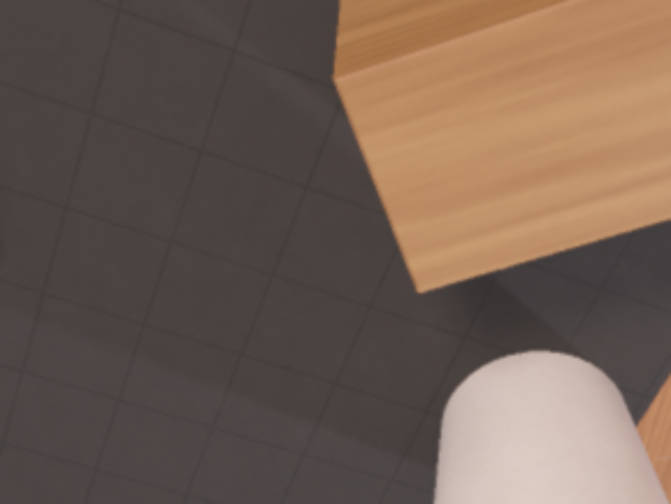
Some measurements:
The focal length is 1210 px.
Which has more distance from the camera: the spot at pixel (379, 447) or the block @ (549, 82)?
the spot at pixel (379, 447)

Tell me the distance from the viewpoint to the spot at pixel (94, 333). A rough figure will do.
12 inches

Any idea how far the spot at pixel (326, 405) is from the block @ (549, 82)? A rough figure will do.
5 inches

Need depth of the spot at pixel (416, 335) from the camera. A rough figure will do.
12 inches

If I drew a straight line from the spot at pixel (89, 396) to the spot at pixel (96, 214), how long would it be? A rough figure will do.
2 inches

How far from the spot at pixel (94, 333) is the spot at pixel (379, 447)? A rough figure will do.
3 inches

